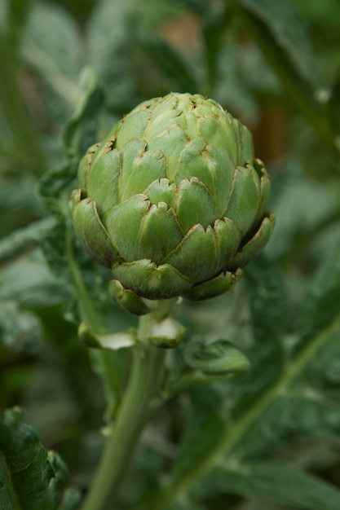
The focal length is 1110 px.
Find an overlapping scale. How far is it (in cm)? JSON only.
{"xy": [152, 279], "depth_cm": 50.9}
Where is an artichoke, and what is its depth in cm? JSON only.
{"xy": [173, 202], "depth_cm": 49.3}
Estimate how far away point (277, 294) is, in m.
0.69
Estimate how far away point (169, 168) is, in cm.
49.6
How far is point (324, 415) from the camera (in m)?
0.68
